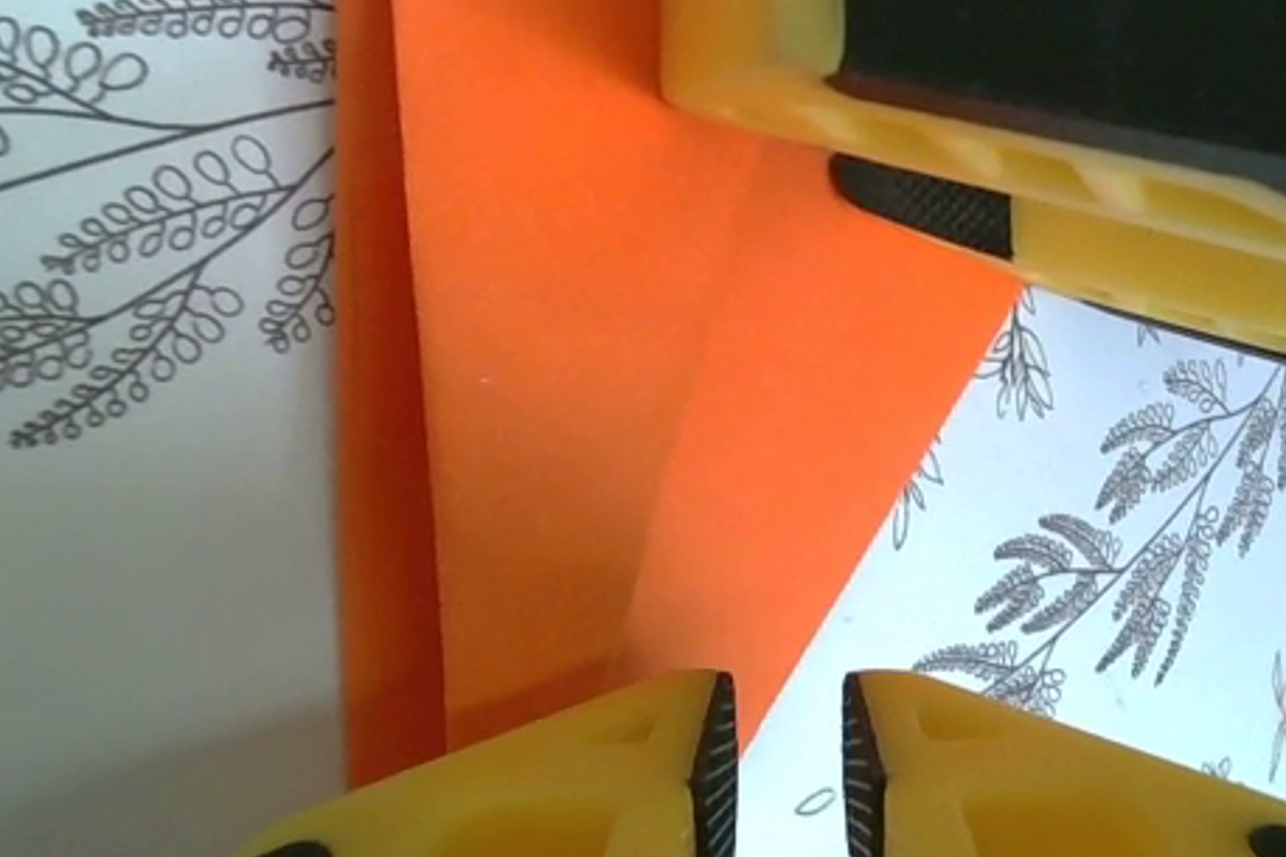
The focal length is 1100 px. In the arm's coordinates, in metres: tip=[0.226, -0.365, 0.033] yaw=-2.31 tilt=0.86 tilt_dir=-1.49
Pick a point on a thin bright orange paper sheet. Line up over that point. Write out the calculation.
Thin bright orange paper sheet: pixel (694, 369)
Where the gripper would land: (675, 684)
Gap right in the picture ≈ -0.004 m
Gap up in the picture ≈ 0.031 m
Picture right, in the arm's axes = (cos(yaw), sin(yaw)) = (cos(-2.31), sin(-2.31)) = (-0.674, -0.739)
Picture up, in the arm's axes = (-sin(yaw), cos(yaw)) = (0.739, -0.674)
Move = gap right × picture right + gap up × picture up = -0.004 × (-0.674, -0.739) + 0.031 × (0.739, -0.674) = (0.026, -0.018) m
Goal = tip + move = (0.226, -0.365) + (0.026, -0.018) = (0.252, -0.383) m
Distance to move = √(0.026² + (-0.018)²) = 0.032 m
Already lined up (within 0.02 m)? 0.032 ≥ 0.02, so no
